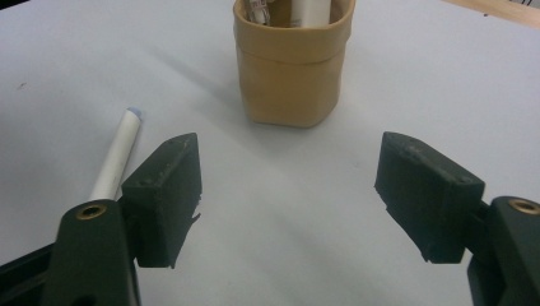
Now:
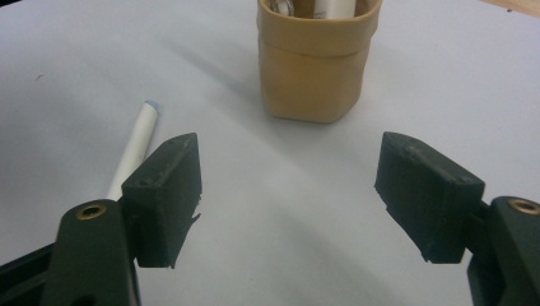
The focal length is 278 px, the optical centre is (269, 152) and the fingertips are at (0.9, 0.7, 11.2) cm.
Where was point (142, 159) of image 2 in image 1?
[127, 164]
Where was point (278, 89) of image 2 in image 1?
[258, 96]
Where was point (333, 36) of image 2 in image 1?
[306, 43]
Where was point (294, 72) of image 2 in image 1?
[272, 78]
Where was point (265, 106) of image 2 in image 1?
[246, 112]
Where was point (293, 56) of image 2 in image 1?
[270, 64]
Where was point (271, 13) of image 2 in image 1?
[247, 23]
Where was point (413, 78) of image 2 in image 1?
[391, 80]
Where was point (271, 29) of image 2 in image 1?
[248, 39]
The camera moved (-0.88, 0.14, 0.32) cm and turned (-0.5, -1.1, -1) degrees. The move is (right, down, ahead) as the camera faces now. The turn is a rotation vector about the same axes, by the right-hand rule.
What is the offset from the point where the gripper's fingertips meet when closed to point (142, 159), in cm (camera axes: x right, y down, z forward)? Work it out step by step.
Match in image 1: (127, 164)
Lens distortion: small, but the shift is too small to rely on once the turn is undone
Depth ~ 17.3 cm
Right of the camera = (x - centre x) * depth / focal length = (142 - 269) * 17.3 / 278 = -7.9 cm
Down from the camera = (y - centre y) * depth / focal length = (159 - 152) * 17.3 / 278 = 0.4 cm
From the fingertips = (right, down, depth) - fingertips = (-7.9, 0.4, 17.3) - (0.9, 0.7, 11.2) = (-8.8, -0.3, 6.1) cm
Is that point where the fingertips would close? no
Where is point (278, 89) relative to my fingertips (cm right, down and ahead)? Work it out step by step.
Match in image 1: (258, 96)
Lens distortion: small
Corrected for the turn = (258, 96) rotated by (0.5, 1.1, 1) degrees = (264, 93)
Disparity in x = 264 - 278 = -14 px
Pixels from centre = 264 - 269 = -5 px
Depth = (focal length * move right - pixels from centre * move ahead) / disparity = (278 * (-0.88) - (-5) * 0.32) / (-14) = (-244.64 - (-1.6)) / (-14) = -243.04 / (-14) = 17.4 cm
Right of the camera = (x - centre x) * depth / focal length = (278 - 269) * 17.4 / 278 = 0.6 cm
Down from the camera = (y - centre y) * depth / focal length = (89 - 152) * 17.4 / 278 = -3.9 cm
From the fingertips = (right, down, depth) - fingertips = (0.6, -3.9, 17.4) - (0.9, 0.7, 11.2) = (-0.3, -4.6, 6.2) cm
Is that point where the fingertips would close? no
